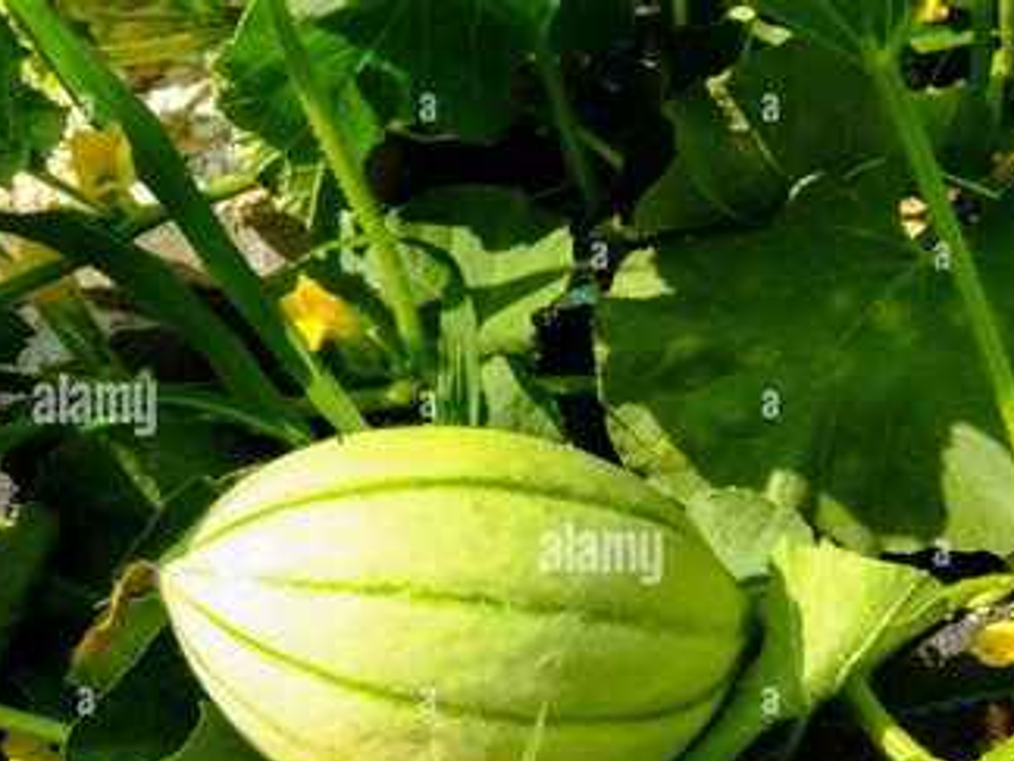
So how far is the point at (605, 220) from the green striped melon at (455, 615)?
Approx. 9.6 in
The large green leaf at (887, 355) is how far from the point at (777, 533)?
Approx. 2.6 in
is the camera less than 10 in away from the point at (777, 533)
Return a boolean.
False
